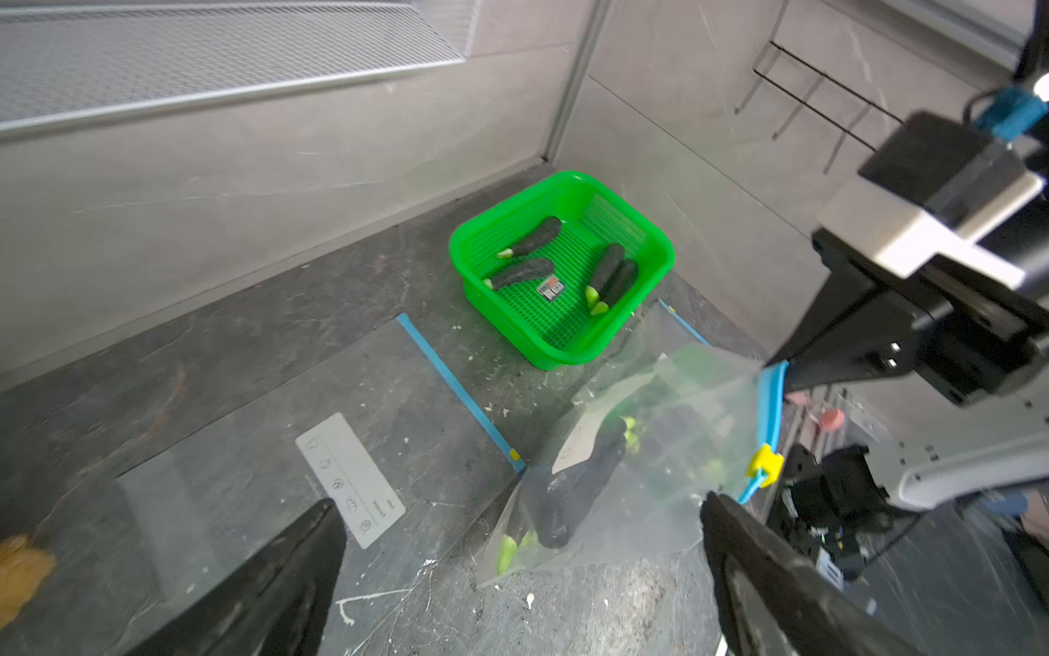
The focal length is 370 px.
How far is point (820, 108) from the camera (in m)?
0.585
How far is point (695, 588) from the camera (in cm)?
45.2
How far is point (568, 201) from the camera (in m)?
0.752
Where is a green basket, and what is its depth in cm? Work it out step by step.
Pixel: (555, 331)
Edges: (500, 203), (624, 323)
Size in pixels = √((624 − 500)² + (323 − 203)²) = 173 px
Real size ≈ 26.7 cm
Distance = focal length × real size / size in pixels = 370 × 26.7 / 173 = 57.1 cm
